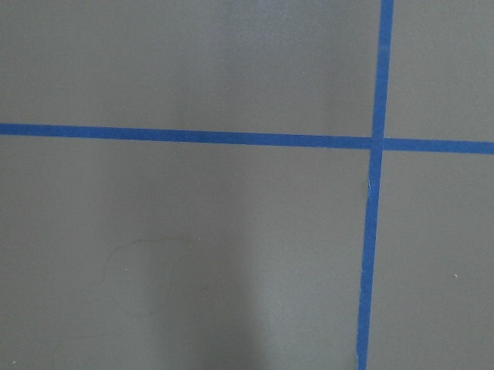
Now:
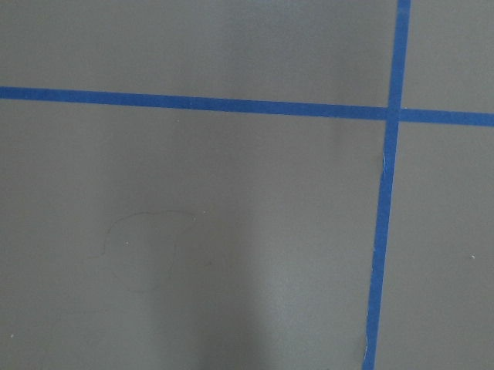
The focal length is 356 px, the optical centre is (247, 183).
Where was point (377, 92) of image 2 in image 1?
[361, 123]
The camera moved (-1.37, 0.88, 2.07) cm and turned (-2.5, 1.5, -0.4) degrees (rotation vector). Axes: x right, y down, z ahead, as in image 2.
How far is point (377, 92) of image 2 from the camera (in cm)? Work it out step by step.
Match in image 1: (361, 123)
Lens distortion: small
Without the rotation = (361, 123) rotated by (2.5, -1.5, 0.4) degrees = (352, 108)
Disparity in x = 352 - 377 = -25 px
Pixels from centre = 352 - 247 = 105 px
Depth = (focal length * move right - pixels from centre * move ahead) / disparity = (356 * (-1.37) - 105 * 2.07) / (-25) = (-487.72 - 217.35) / (-25) = -705.07 / (-25) = 28.2 cm
